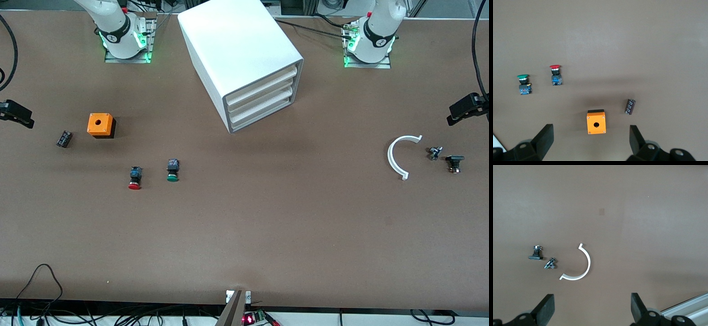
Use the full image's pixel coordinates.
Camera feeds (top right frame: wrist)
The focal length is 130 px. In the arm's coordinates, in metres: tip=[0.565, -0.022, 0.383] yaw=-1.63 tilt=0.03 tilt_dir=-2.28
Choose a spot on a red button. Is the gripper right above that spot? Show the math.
Red button: pixel (556, 75)
Spot straight below the gripper: (595, 82)
Gap right in the image ≈ -0.150 m
Gap up in the image ≈ 0.036 m
Image right, in the arm's axes = (cos(yaw), sin(yaw)) = (cos(-1.63), sin(-1.63)) = (-0.059, -0.998)
Image up, in the arm's axes = (-sin(yaw), cos(yaw)) = (0.998, -0.059)
Move = gap right * image right + gap up * image up = -0.150 * (-0.059, -0.998) + 0.036 * (0.998, -0.059) = (0.045, 0.148) m
Goal = tip + move = (0.565, -0.022) + (0.045, 0.148) = (0.610, 0.126) m
Distance to move = sqrt(0.045^2 + 0.148^2) = 0.155 m
Lined up (within 0.02 m)? 0.155 >= 0.02, so no
